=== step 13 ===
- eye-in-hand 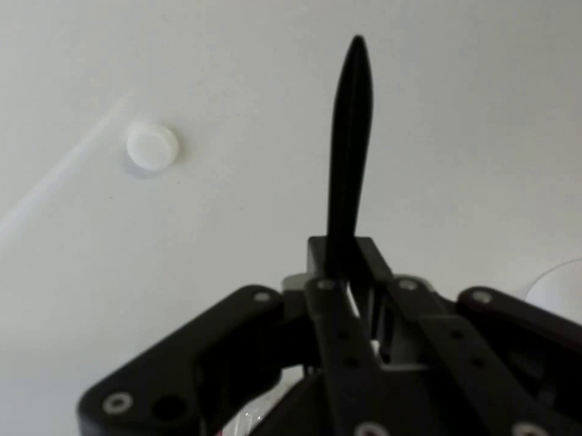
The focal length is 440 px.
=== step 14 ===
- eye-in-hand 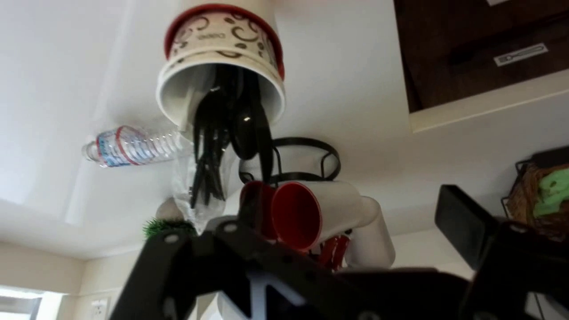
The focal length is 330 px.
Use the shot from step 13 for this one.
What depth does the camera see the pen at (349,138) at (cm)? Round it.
14
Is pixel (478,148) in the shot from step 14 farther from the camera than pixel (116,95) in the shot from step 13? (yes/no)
yes
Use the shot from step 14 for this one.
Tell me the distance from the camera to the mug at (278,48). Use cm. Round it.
24
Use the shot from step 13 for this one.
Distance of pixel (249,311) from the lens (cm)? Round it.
11
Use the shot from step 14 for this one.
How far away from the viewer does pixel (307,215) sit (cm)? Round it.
43
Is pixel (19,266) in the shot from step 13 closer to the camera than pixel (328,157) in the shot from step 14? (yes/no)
yes
